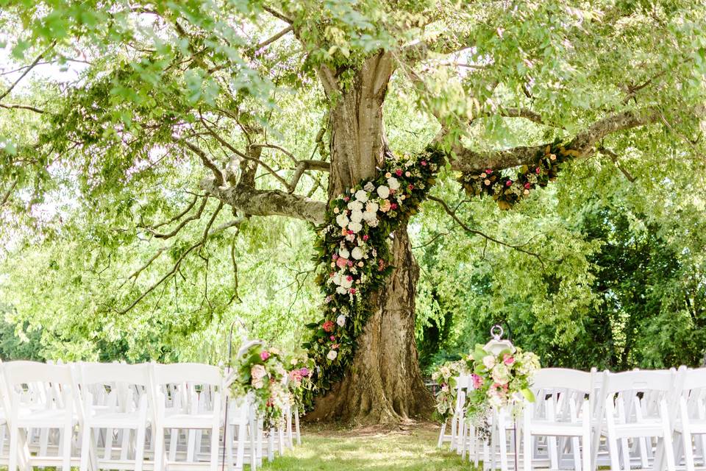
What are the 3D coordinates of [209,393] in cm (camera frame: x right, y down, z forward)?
(-123, 136, 654)

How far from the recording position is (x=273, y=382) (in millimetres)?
5207

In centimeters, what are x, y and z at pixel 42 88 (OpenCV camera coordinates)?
(-455, -215, 1114)

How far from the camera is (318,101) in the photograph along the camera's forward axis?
10531mm

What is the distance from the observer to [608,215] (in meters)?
20.6

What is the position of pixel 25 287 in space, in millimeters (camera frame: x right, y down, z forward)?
(-6226, 985, 14445)

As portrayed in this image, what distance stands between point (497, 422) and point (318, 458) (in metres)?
1.91

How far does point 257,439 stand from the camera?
20.7ft

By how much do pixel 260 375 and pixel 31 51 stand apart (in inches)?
303

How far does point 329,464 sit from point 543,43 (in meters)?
3.85

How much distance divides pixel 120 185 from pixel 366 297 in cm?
327

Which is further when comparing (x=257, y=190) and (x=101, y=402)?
(x=257, y=190)

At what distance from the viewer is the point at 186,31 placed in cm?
889

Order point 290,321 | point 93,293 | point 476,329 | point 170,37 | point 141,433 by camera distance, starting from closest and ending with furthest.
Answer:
point 141,433
point 170,37
point 93,293
point 290,321
point 476,329

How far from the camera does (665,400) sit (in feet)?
17.4

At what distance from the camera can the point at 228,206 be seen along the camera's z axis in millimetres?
15422

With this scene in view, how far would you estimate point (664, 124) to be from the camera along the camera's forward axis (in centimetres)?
847

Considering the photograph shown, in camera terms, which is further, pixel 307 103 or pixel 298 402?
pixel 307 103

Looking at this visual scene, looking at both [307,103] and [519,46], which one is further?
[307,103]

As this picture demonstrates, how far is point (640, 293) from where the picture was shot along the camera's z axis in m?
20.3

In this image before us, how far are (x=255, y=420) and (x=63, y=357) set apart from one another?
49.0 feet

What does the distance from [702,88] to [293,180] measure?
5495 mm

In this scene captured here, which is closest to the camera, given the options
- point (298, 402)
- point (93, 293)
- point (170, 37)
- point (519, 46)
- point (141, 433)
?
point (141, 433)
